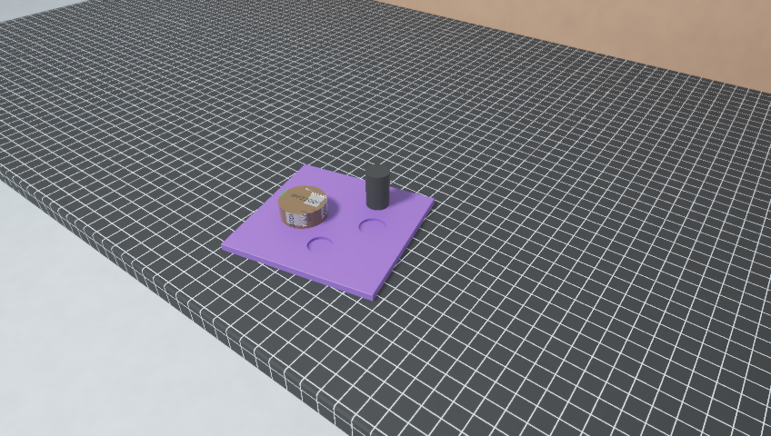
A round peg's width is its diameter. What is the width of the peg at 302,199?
~5.5 centimetres
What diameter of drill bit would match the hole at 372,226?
~3.1 centimetres
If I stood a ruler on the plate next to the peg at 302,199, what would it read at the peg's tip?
~2.0 centimetres
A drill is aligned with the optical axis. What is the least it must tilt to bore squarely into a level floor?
~52 degrees
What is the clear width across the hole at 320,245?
~2.8 centimetres
